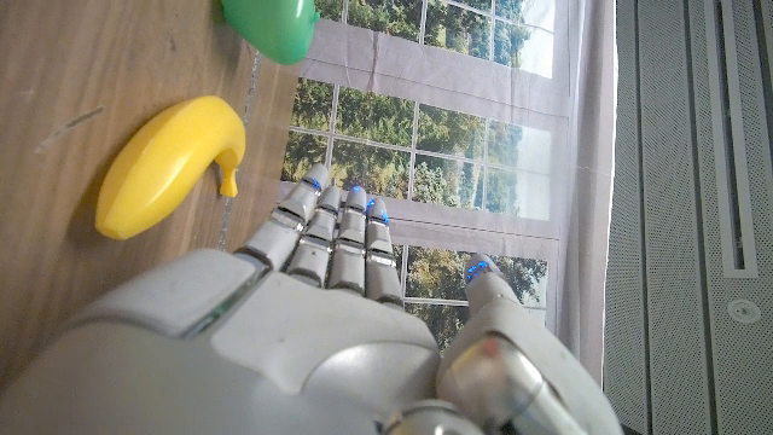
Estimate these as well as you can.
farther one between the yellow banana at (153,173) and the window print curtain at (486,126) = the window print curtain
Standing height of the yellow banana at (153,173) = 3.2 centimeters
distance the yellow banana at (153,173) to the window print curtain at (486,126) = 72.0 centimeters
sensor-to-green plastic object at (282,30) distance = 22.8 centimeters
